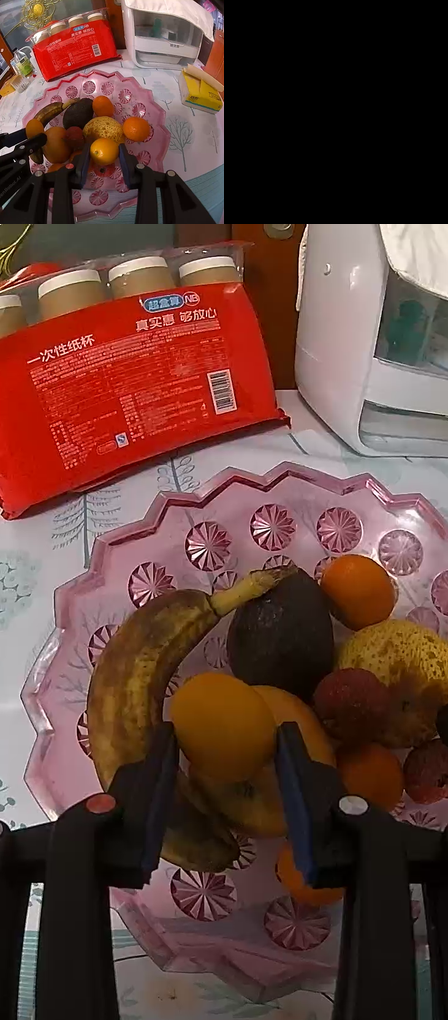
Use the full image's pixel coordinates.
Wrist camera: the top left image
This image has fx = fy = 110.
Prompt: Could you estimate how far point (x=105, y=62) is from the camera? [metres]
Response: 0.360 m

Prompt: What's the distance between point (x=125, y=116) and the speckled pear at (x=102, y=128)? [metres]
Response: 0.068 m

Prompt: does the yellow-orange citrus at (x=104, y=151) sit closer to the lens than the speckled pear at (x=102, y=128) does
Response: yes

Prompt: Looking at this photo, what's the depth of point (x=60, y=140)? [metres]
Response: 0.141 m

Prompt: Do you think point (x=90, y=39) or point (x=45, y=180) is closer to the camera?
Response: point (x=45, y=180)

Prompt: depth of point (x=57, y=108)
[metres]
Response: 0.191 m

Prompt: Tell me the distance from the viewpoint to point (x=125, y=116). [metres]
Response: 0.201 m

